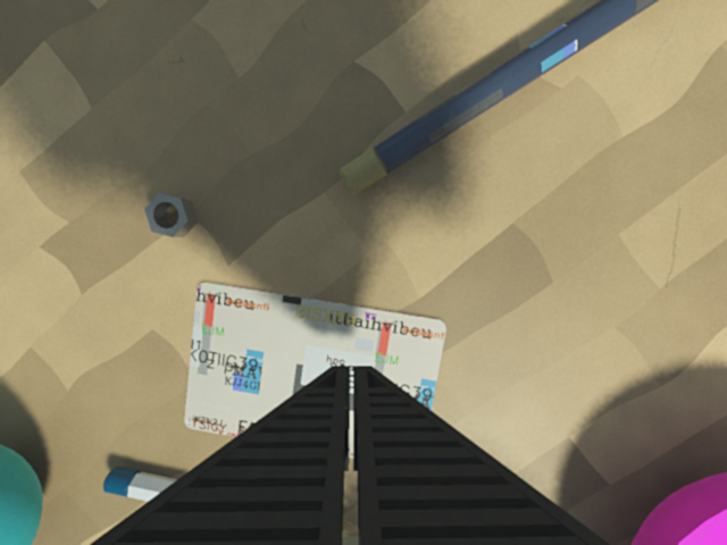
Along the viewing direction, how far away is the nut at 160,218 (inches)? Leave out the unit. 4.7
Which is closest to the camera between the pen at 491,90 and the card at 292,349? pen
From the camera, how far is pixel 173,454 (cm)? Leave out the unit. 13.1
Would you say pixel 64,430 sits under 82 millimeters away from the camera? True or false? False
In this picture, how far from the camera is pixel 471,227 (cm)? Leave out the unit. 11.6
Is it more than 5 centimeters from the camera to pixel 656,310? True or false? True
